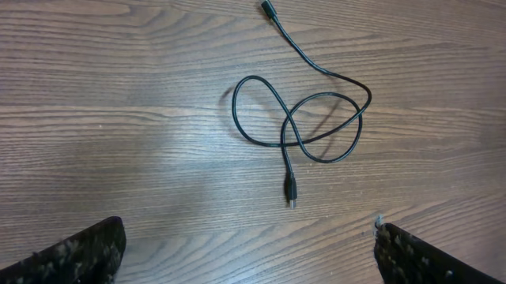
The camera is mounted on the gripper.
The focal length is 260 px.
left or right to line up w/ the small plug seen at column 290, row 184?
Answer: The answer is right.
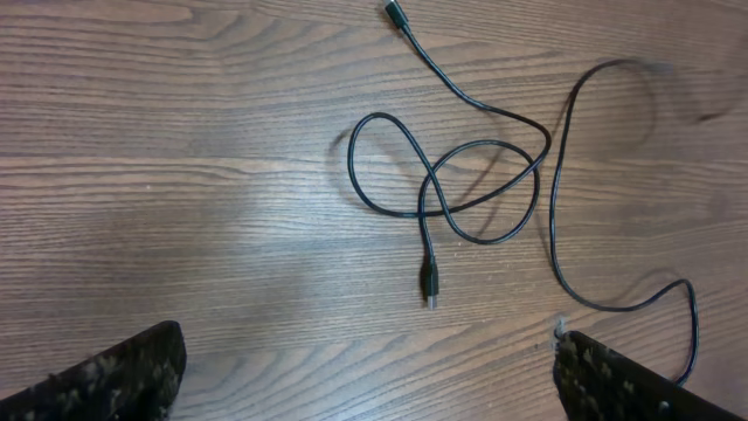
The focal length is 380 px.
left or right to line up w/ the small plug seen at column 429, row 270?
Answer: The answer is right.
